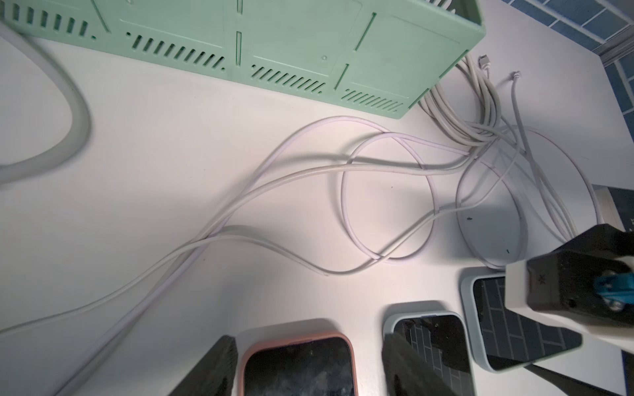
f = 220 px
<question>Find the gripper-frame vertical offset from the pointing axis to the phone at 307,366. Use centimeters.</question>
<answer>down 5.6</answer>
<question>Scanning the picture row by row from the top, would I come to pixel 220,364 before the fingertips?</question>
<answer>no</answer>
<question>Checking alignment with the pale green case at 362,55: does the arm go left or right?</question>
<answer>right</answer>
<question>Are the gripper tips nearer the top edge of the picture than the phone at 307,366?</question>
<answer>yes</answer>
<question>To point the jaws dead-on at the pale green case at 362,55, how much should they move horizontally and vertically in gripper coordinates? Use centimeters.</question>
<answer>right 3.8, up 11.0</answer>
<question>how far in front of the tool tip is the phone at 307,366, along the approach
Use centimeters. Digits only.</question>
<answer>2.0</answer>
